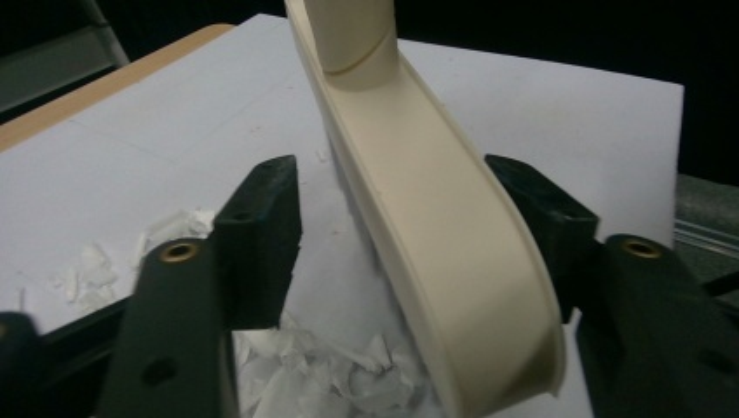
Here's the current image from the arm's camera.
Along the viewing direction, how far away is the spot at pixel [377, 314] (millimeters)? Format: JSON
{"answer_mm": 201}
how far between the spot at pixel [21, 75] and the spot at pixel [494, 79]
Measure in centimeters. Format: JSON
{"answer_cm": 166.0}
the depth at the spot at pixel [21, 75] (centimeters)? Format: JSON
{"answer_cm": 130.6}
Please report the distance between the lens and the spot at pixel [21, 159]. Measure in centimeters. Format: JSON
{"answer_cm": 32.0}
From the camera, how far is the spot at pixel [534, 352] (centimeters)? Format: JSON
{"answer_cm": 7.1}
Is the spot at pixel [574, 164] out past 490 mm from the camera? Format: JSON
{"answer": false}
